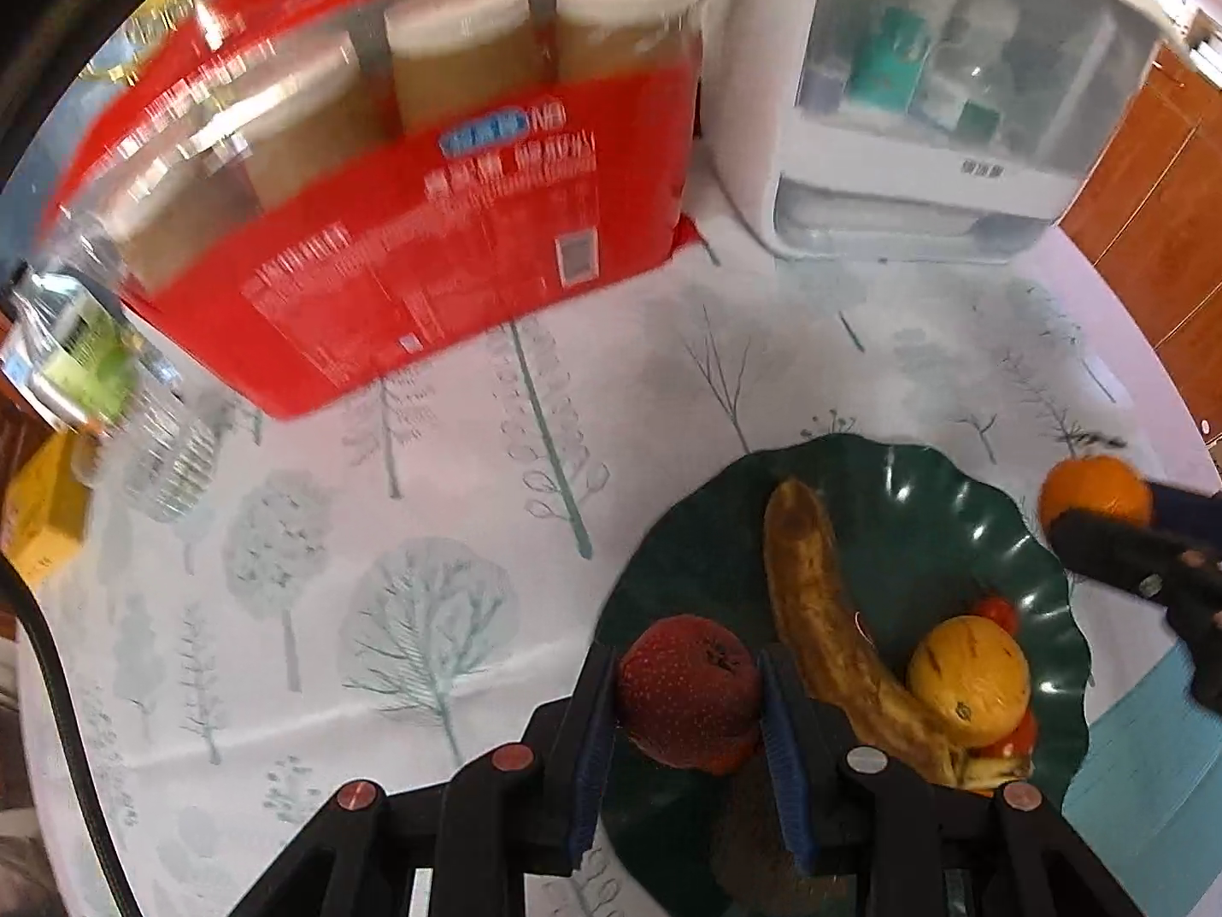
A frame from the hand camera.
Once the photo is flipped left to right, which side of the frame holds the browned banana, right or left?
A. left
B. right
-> A. left
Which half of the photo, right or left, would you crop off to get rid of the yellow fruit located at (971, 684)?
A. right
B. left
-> A. right
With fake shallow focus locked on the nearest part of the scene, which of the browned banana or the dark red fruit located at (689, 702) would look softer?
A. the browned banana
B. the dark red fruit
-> A. the browned banana
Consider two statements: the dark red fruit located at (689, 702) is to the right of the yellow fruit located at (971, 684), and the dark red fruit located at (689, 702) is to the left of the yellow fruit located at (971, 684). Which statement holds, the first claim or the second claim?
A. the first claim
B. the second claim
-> B. the second claim
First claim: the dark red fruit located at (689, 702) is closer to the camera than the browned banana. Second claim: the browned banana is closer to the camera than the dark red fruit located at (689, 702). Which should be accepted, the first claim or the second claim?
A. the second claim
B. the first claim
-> B. the first claim
